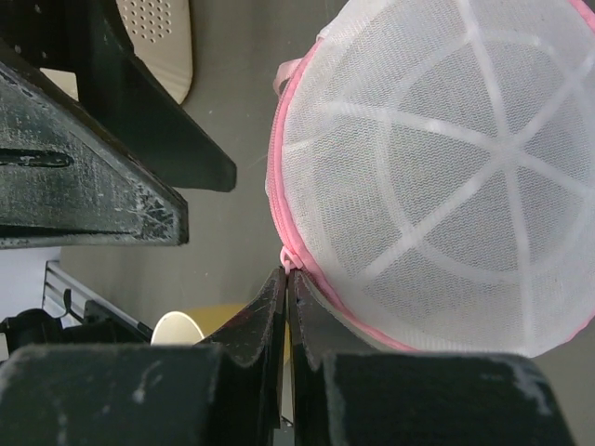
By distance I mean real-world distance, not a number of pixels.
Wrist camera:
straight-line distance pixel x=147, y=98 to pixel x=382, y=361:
7 inches
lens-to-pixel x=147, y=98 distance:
7 inches
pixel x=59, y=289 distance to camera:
27 inches
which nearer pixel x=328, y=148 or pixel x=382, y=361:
pixel x=382, y=361
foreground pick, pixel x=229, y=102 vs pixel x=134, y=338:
pixel x=229, y=102
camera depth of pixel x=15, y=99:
4 inches
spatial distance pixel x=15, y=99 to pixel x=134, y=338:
19 inches
